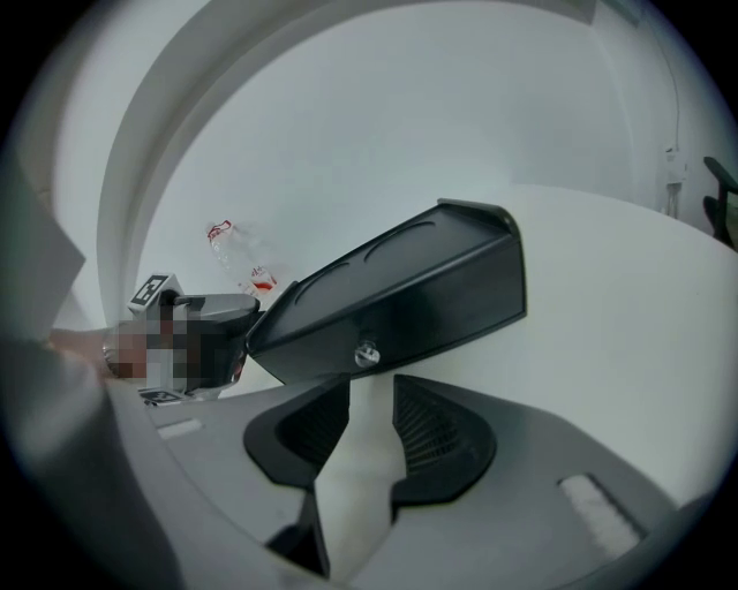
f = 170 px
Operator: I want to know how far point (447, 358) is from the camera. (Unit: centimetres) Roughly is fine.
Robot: About 12 centimetres.
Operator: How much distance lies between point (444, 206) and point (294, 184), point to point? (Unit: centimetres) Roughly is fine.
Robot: About 33 centimetres.
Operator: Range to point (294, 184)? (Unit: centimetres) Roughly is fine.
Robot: About 33 centimetres.
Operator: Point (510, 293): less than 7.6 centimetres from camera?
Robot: No.
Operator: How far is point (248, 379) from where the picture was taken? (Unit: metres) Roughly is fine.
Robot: About 0.27 metres.
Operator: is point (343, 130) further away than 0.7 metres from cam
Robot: No.
